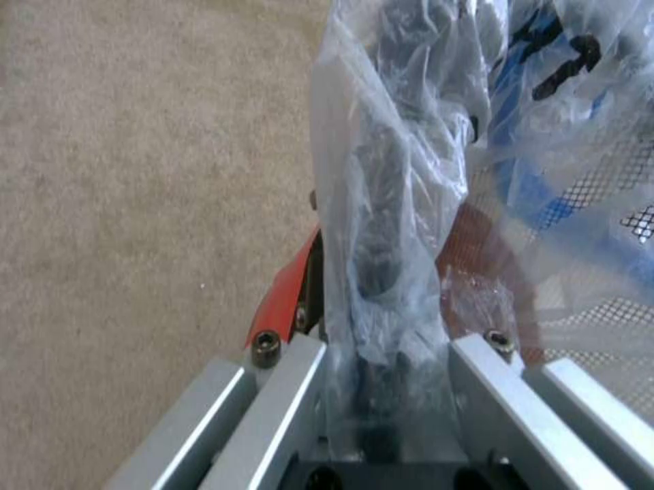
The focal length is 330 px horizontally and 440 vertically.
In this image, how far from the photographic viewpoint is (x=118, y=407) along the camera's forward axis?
1.214 ft

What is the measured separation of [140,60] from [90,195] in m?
0.20

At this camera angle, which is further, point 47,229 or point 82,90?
point 82,90

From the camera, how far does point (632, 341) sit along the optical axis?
17.5 centimetres

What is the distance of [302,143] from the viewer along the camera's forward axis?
2.076 feet

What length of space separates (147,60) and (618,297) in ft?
2.05

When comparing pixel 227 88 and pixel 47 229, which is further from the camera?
pixel 227 88

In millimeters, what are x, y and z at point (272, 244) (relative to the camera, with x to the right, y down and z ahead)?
(-87, 2, 533)

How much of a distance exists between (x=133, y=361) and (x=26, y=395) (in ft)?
0.32

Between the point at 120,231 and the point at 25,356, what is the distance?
14.1 centimetres

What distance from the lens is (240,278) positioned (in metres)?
0.49

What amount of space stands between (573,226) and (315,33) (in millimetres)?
702

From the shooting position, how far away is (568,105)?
0.486 feet

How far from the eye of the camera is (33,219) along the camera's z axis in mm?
393

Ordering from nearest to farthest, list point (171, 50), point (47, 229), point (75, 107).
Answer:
point (47, 229)
point (75, 107)
point (171, 50)

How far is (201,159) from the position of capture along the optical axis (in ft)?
1.72

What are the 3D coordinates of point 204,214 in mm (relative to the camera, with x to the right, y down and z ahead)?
(-182, -32, 496)

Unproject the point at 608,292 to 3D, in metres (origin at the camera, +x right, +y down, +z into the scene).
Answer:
(0.151, 0.020, 0.177)

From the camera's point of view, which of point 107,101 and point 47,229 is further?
point 107,101

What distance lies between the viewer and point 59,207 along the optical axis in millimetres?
410

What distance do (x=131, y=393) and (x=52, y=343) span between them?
0.301 ft

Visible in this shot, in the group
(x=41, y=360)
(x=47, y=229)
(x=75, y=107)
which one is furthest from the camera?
(x=75, y=107)

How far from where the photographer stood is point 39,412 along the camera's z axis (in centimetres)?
33.9
